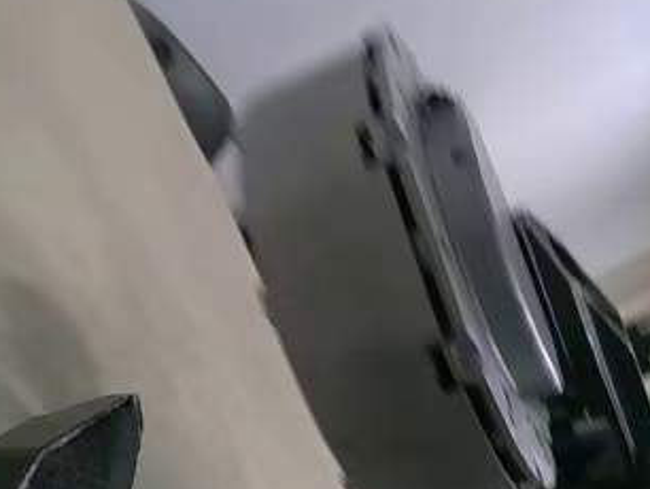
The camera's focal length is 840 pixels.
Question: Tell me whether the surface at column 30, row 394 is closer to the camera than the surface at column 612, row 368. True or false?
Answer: false

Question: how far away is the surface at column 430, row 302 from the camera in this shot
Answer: about 0.113 metres

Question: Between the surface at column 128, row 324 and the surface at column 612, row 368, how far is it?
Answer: about 0.209 metres

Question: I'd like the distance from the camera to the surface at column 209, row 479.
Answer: about 0.321 metres

